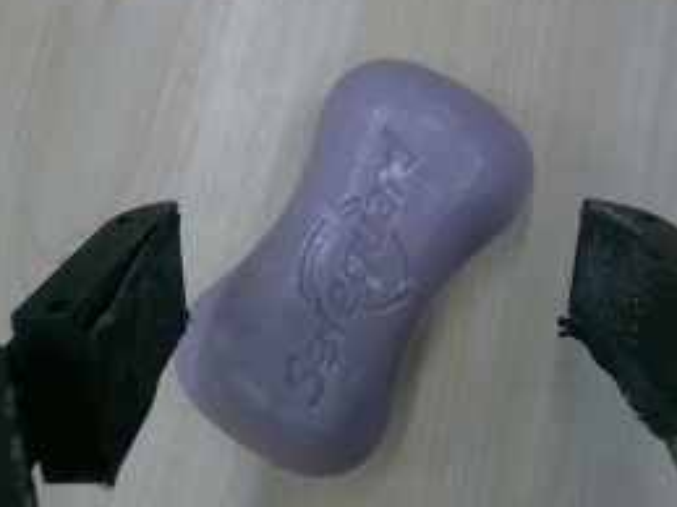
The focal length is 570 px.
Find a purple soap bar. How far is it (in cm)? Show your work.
Pixel: (414, 186)
Edge pixels: (242, 444), (460, 86)
Apparent size = √((460 − 242)² + (444 − 86)²) = 419 px
Physical size ≈ 9.0 cm
Depth = focal length × physical size ÷ apparent size = 570 × 9.0 ÷ 419 = 12.2 cm
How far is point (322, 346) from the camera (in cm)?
11.5
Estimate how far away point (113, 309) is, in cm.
7.1
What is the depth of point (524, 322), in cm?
14.3
